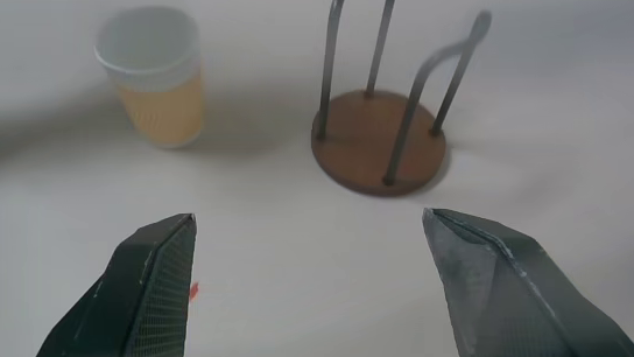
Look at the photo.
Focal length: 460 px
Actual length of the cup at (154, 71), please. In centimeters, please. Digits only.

9.6

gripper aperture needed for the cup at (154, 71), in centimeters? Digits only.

5.9

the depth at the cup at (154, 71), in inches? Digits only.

11.7

